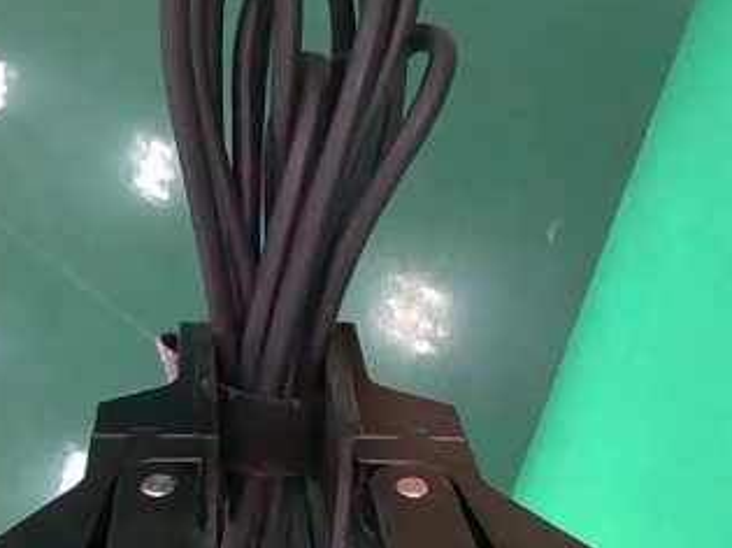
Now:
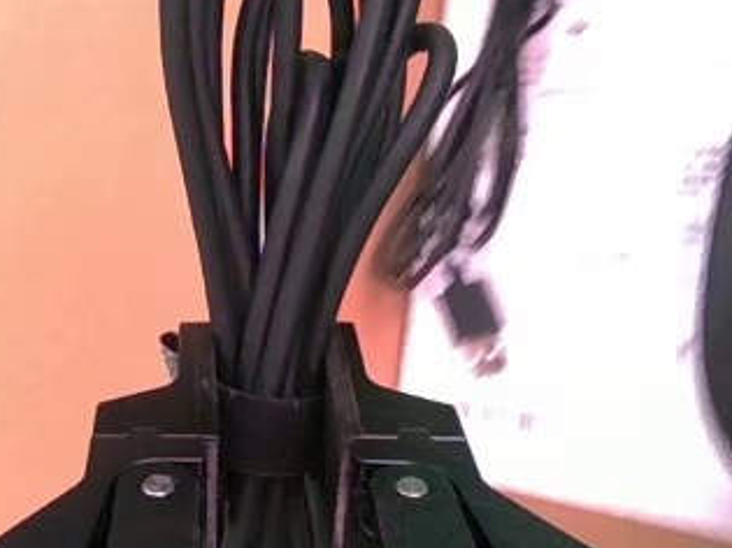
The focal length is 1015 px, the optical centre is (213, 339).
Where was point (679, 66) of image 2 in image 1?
out of view
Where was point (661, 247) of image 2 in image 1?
out of view
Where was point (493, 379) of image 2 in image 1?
out of view
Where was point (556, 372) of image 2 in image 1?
out of view
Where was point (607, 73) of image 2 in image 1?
out of view
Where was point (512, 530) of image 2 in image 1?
on the gripper
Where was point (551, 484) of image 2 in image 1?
out of view
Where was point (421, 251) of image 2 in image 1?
out of view
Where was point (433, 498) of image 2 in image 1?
on the gripper
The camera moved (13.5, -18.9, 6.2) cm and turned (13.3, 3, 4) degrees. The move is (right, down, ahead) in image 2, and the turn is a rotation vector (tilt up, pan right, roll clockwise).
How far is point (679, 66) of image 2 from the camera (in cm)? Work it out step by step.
Match in image 1: out of view, so can't triangulate
Estimated depth ≈ 25.4 cm
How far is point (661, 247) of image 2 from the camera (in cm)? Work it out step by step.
Match in image 1: out of view, so can't triangulate
Estimated depth ≈ 25.5 cm
